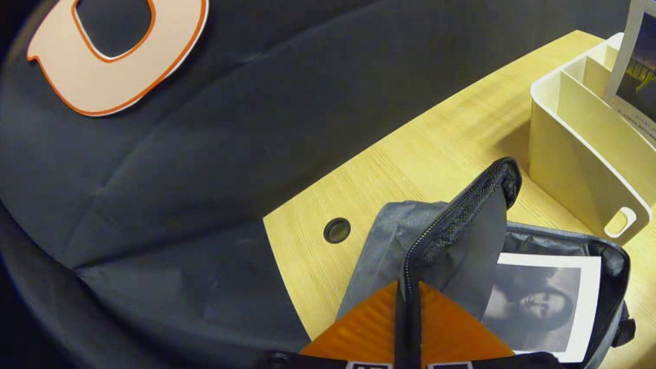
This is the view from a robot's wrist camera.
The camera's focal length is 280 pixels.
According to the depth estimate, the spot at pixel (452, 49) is four hundred fifty-nine millimetres from the camera.
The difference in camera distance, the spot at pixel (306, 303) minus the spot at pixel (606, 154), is two hundred sixteen millimetres.
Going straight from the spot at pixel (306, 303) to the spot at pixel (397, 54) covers five hundred thirty-five millimetres.
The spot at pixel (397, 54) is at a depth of four hundred twenty-seven millimetres.
